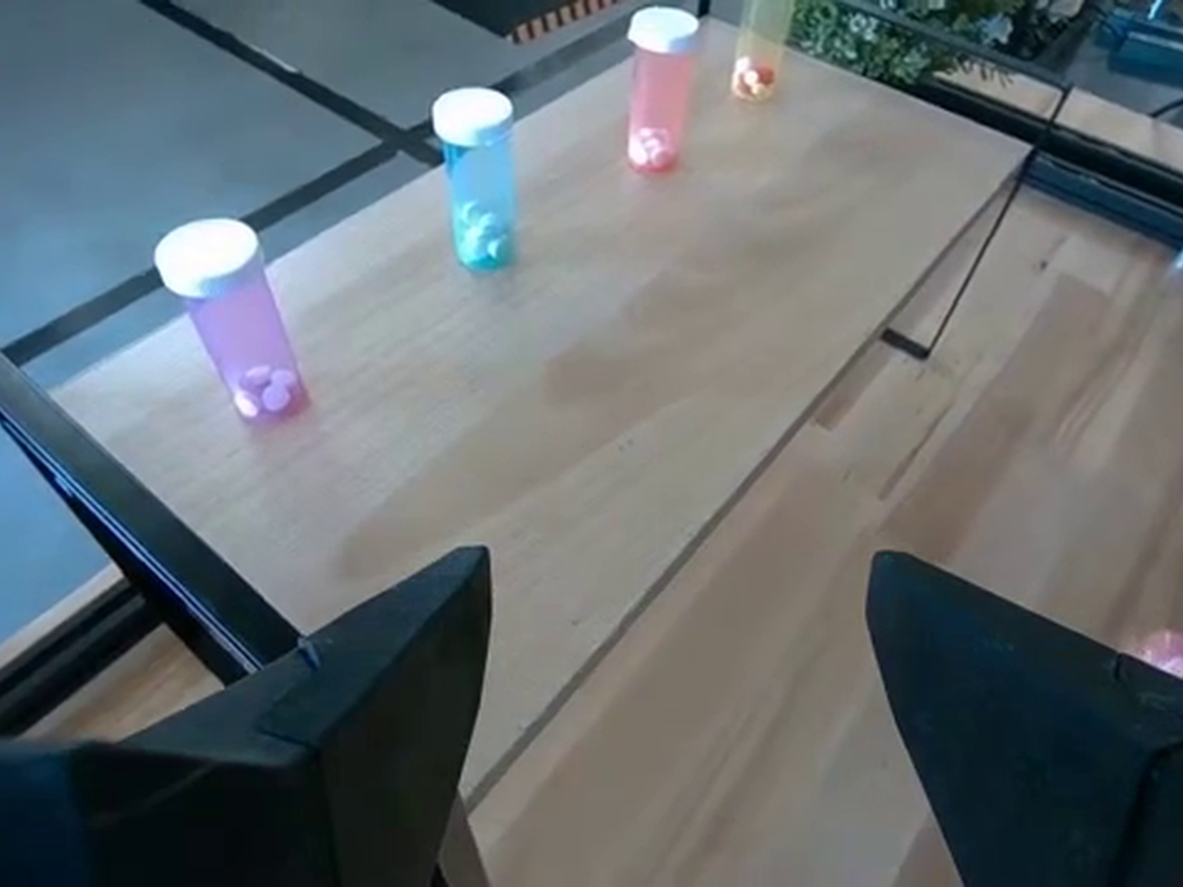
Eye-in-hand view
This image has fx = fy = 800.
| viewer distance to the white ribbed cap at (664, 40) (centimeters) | 31.5 |
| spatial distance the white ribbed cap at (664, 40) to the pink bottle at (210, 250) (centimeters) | 19.5 |
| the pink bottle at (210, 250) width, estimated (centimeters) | 2.3 |
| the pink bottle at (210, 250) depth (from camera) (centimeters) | 21.5 |
